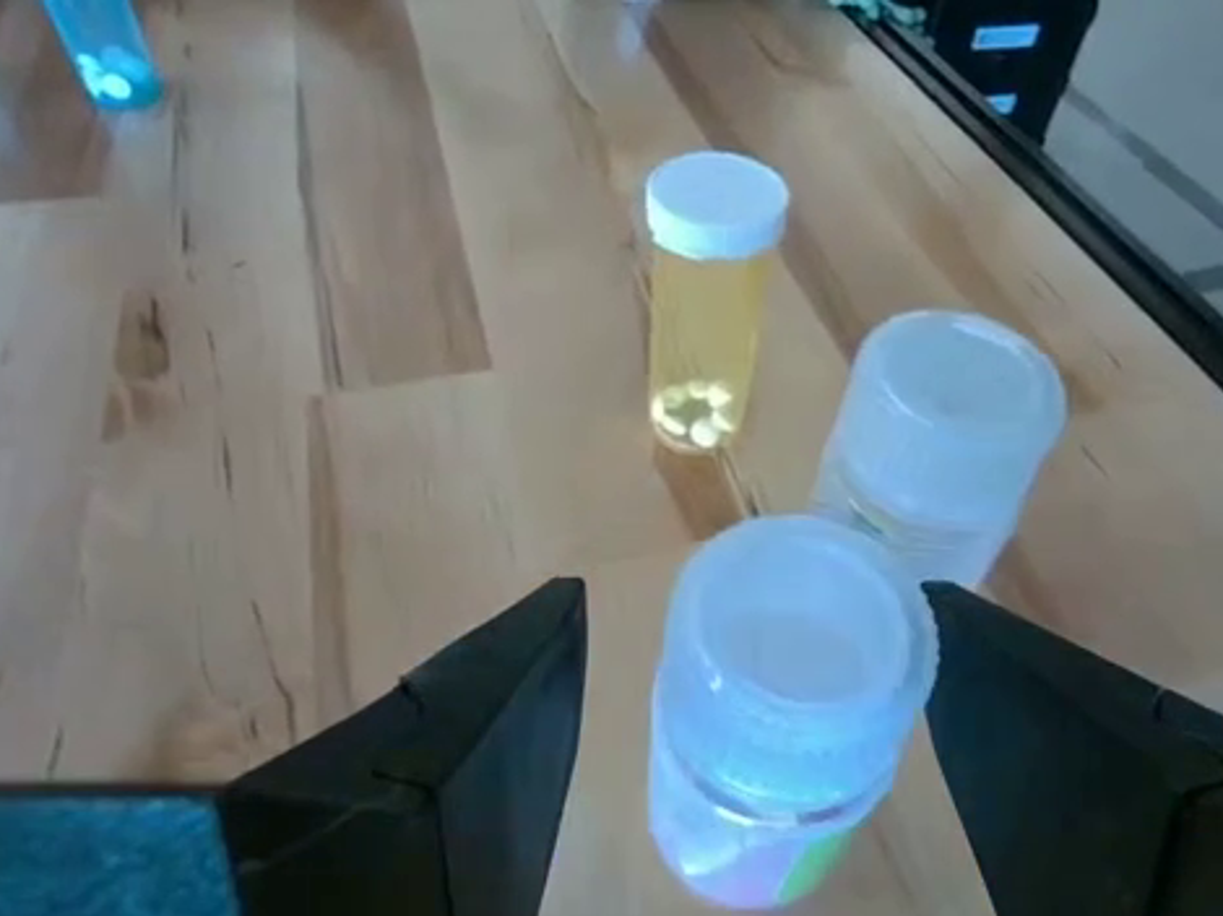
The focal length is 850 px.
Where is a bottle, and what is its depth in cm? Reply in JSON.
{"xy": [716, 196], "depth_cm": 15.3}
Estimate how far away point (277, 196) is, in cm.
25.0
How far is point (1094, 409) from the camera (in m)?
0.21
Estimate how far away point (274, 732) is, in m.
0.14
